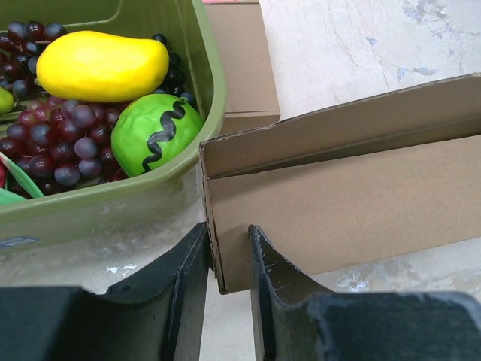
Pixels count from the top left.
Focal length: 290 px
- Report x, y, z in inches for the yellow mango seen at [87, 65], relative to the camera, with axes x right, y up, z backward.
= (-5.6, 4.1, -10.2)
